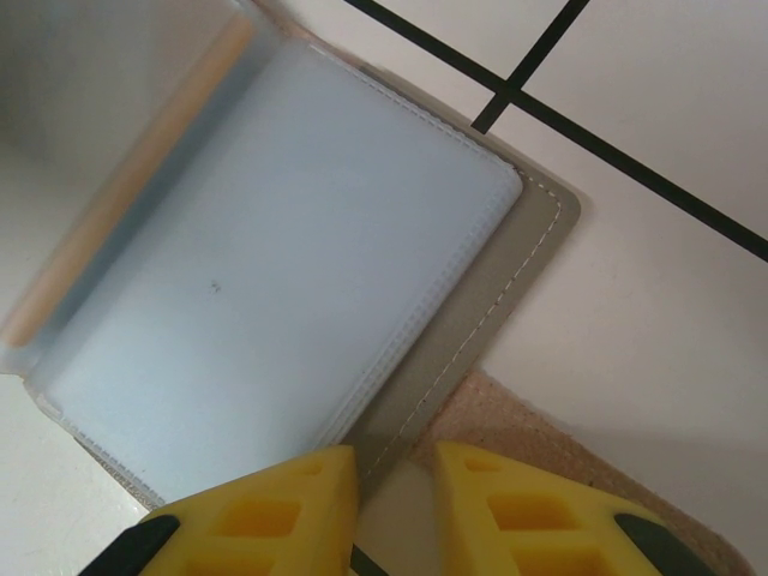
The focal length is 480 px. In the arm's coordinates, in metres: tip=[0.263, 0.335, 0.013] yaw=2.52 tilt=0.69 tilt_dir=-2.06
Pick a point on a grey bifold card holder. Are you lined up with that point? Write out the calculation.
Grey bifold card holder: pixel (303, 251)
Spot straight below the gripper: (396, 465)
Offset right in the picture ≈ -0.018 m
Offset up in the picture ≈ 0.044 m
Picture right, in the arm's axes = (cos(yaw), sin(yaw)) = (cos(2.52), sin(2.52)) = (-0.813, 0.582)
Picture up, in the arm's axes = (-sin(yaw), cos(yaw)) = (-0.582, -0.813)
Move = offset right × picture right + offset up × picture up = -0.018 × (-0.813, 0.582) + 0.044 × (-0.582, -0.813) = (-0.011, -0.046) m
Target = tip + move = (0.263, 0.335) + (-0.011, -0.046) = (0.252, 0.289) m
Distance to move = √((-0.011)² + (-0.046)²) = 0.047 m
Lined up (within 0.02 m)? 0.047 ≥ 0.02, so no
